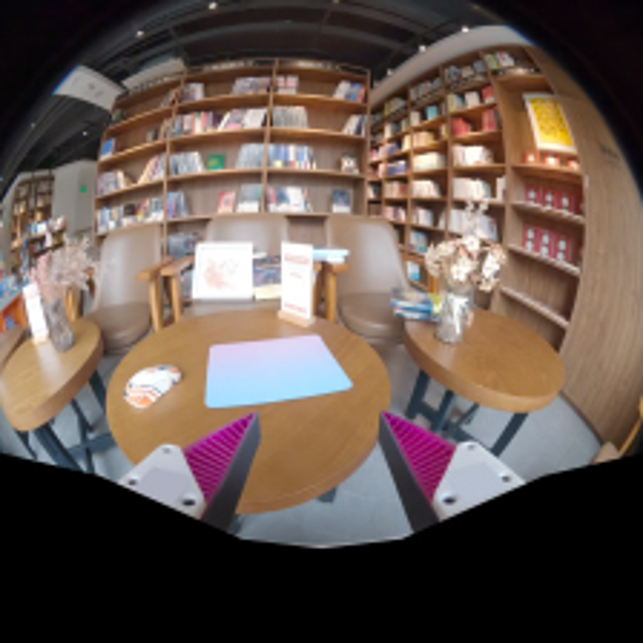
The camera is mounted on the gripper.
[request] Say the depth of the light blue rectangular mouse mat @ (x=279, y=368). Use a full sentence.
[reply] The image puts the light blue rectangular mouse mat @ (x=279, y=368) at a depth of 18.8 inches.
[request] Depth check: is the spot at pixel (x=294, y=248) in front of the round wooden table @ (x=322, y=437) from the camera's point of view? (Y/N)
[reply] N.
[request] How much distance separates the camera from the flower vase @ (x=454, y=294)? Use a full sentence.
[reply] Judging by eye, the flower vase @ (x=454, y=294) is 22.3 inches from the camera.
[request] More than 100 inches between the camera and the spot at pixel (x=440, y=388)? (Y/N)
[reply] N.
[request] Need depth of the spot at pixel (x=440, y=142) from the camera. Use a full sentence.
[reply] Relative to the camera, the spot at pixel (x=440, y=142) sits at a depth of 76.8 inches.
